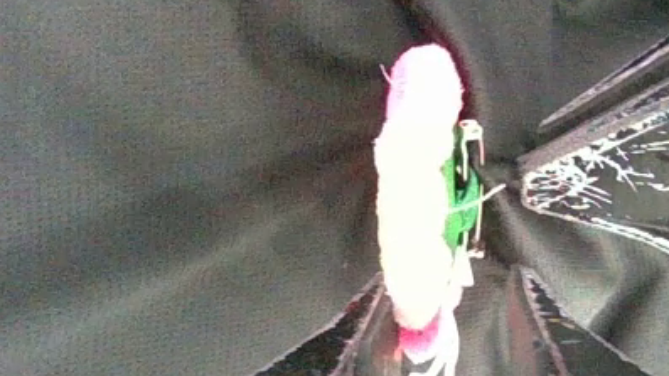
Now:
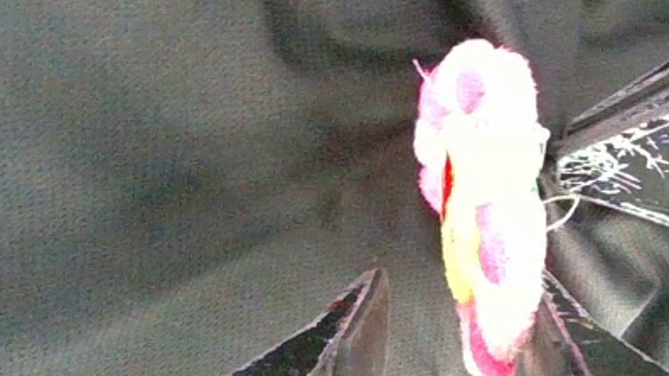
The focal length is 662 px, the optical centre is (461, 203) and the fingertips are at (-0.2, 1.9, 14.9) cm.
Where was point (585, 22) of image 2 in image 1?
[545, 30]
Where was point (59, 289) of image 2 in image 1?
[48, 283]
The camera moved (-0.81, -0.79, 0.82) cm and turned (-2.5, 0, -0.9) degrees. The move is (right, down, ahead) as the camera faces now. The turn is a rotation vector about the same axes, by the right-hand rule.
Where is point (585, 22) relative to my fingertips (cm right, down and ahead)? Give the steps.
Match in image 1: (545, 30)
Lens distortion: small
With the camera's turn undone = (545, 30) rotated by (2.5, 0, 0.9) degrees = (549, 0)
Parallax in x = 549 − 585 = -36 px
Pixels from centre = 549 − 461 = 88 px
Depth = (focal length × move right − pixels from centre × move ahead) ÷ parallax = (662 × (-0.81) − 88 × 0.82) ÷ (-36) = (-536.22 − 72.16) ÷ (-36) = -608.38 ÷ (-36) = 16.9 cm
Right of the camera = (x − centre x) × depth ÷ focal length = (585 − 461) × 16.9 ÷ 662 = 3.2 cm
Down from the camera = (y − centre y) × depth ÷ focal length = (22 − 203) × 16.9 ÷ 662 = -4.6 cm
From the fingertips = (right, down, depth) − fingertips = (3.2, -4.6, 16.9) − (-0.2, 1.9, 14.9) = (3.4, -6.5, 2.0) cm
Between the fingers? no
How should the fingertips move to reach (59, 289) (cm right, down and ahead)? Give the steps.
Match in image 1: (48, 283)
Lens distortion: small
With the camera's turn undone = (48, 283) rotated by (2.5, 0, 0.9) degrees = (49, 247)
Parallax in y = 247 − 289 = -42 px
Pixels from centre = 247 − 203 = 44 px
Depth = (focal length × move down − pixels from centre × move ahead) ÷ parallax = (662 × (-0.79) − 44 × 0.82) ÷ (-42) = (-522.98 − 36.08) ÷ (-42) = -559.06 ÷ (-42) = 13.3 cm
Right of the camera = (x − centre x) × depth ÷ focal length = (59 − 461) × 13.3 ÷ 662 = -8.1 cm
Down from the camera = (y − centre y) × depth ÷ focal length = (289 − 203) × 13.3 ÷ 662 = 1.7 cm
From the fingertips = (right, down, depth) − fingertips = (-8.1, 1.7, 13.3) − (-0.2, 1.9, 14.9) = (-7.9, -0.2, -1.6) cm
Between the fingers? no
